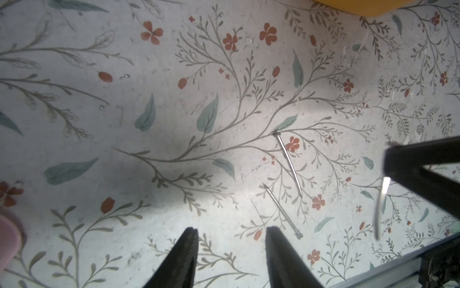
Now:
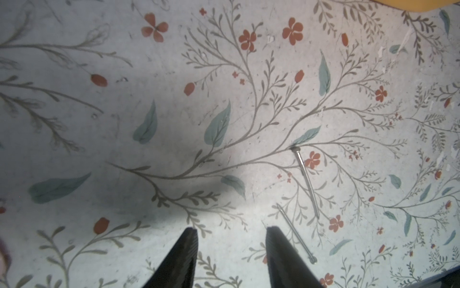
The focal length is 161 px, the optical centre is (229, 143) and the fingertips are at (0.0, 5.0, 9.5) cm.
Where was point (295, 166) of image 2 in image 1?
[278, 150]
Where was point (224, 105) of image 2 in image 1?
[213, 96]
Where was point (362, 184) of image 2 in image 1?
[339, 166]
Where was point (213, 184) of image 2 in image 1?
[206, 166]
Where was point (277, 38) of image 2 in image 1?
[255, 40]
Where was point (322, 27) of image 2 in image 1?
[293, 30]
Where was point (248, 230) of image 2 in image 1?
[239, 209]
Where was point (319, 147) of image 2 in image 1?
[298, 132]
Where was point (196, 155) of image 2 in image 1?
[190, 140]
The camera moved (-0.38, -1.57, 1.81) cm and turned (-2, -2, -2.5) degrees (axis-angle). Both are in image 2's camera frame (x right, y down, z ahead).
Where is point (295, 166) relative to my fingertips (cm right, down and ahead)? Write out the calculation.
Match in image 1: (278, 150)
Lens distortion: small
Corrected for the turn = (278, 150) rotated by (2, 2, 2.5) degrees = (284, 147)
Parallax in y = 147 - 166 = -19 px
Pixels from centre = 147 - 143 = 4 px
Depth = (focal length * move down - pixels from centre * move ahead) / parallax = (161 * (-1.57) - 4 * 1.81) / (-19) = (-252.77 - 7.24) / (-19) = -260.01 / (-19) = 13.7 cm
Right of the camera: about 5.6 cm
Down from the camera: about 1.8 cm
Offset = (right, down, depth) - fingertips = (5.6, 1.8, 13.7) - (0.0, 5.0, 9.5) = (5.6, -3.2, 4.2) cm
Between the fingers? no
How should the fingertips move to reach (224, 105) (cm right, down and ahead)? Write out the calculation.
Match in image 1: (213, 96)
Lens distortion: small, but non-square pixels can throw off triangulation
Estimated depth: about 11.2 cm
Right of the camera: about -0.4 cm
Down from the camera: about -2.5 cm
Offset = (right, down, depth) - fingertips = (-0.4, -2.5, 11.2) - (0.0, 5.0, 9.5) = (-0.4, -7.5, 1.7) cm
Between the fingers? no
